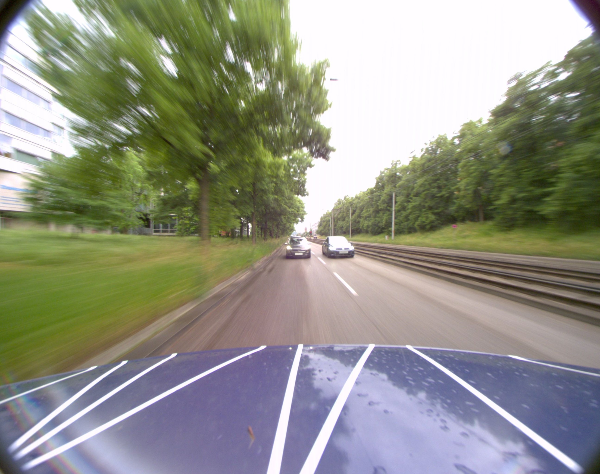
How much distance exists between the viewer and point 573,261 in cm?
1429

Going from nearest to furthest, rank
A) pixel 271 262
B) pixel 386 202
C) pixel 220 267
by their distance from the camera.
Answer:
pixel 220 267 < pixel 271 262 < pixel 386 202

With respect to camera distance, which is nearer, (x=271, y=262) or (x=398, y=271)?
(x=398, y=271)

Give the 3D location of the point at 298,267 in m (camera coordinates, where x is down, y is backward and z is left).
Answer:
(1.47, -11.16, 0.12)

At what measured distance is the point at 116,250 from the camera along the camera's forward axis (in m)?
10.9

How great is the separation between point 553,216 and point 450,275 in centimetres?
1727

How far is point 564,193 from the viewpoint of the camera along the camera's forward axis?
1612 centimetres

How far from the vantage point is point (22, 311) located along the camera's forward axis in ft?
7.48

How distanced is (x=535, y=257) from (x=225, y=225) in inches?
920

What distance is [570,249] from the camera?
15.3m

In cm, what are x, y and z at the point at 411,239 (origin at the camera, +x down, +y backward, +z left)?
(1, -3563, -1868)

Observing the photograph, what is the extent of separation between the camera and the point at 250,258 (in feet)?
30.7

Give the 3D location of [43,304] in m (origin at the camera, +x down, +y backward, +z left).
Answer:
(0.78, -2.55, 3.11)

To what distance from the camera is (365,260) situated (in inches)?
516

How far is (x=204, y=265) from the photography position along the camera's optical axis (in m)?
6.17

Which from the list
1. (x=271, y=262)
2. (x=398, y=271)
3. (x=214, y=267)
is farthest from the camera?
(x=271, y=262)

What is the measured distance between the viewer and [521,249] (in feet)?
59.6

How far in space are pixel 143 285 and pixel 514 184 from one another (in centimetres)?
2996

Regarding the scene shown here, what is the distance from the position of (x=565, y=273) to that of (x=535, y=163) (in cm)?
2154

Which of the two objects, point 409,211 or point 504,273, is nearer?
point 504,273

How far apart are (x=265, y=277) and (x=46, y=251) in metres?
9.97

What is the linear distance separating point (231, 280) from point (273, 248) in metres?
12.6

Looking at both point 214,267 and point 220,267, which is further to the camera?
point 220,267
